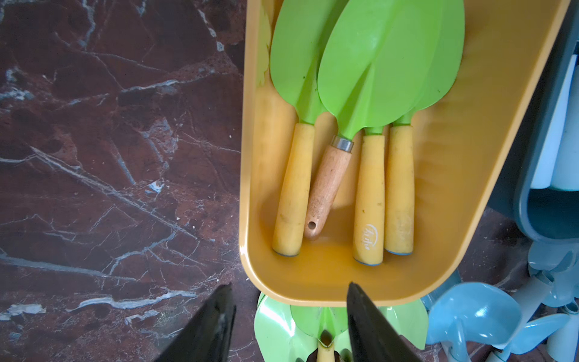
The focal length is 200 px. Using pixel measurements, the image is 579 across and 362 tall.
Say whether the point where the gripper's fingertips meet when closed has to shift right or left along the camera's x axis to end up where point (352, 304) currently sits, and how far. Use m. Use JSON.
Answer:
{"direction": "right", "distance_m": 0.027}

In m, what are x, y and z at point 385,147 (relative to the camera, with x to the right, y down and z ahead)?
(0.085, -0.026, 0.179)

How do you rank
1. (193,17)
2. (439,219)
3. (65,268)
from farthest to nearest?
(65,268) → (439,219) → (193,17)

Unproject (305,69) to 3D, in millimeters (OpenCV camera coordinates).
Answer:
(12, -77, 152)

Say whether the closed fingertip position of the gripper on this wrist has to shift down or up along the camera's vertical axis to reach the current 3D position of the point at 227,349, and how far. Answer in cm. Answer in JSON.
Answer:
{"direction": "down", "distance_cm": 2.0}

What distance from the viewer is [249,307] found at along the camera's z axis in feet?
0.75

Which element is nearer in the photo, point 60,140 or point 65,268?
point 60,140

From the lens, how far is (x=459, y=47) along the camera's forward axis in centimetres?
14.9

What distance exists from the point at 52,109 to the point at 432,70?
0.29m

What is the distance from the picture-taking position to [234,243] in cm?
20.3

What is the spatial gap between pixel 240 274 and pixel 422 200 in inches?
7.45

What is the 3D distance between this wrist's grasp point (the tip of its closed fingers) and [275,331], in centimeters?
16.2

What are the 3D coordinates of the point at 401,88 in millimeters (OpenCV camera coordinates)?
(83, -63, 150)

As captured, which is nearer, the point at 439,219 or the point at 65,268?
the point at 439,219

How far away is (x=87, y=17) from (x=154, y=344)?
0.29 m

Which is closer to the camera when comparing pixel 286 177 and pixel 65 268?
pixel 286 177

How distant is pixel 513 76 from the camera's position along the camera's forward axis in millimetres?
126

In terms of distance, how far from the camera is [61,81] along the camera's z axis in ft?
0.49

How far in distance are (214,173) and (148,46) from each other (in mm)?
98

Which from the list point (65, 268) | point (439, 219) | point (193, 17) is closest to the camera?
point (193, 17)

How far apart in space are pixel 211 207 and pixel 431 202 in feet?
0.64

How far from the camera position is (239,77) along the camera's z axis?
0.16 metres

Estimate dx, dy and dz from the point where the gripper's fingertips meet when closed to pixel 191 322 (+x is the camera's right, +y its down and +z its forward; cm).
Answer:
(-3.4, -0.3, -2.3)

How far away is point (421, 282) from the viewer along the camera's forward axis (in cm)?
16.0

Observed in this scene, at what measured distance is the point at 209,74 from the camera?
0.515 feet

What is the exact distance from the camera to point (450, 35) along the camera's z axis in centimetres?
14.6

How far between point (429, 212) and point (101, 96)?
0.28 metres
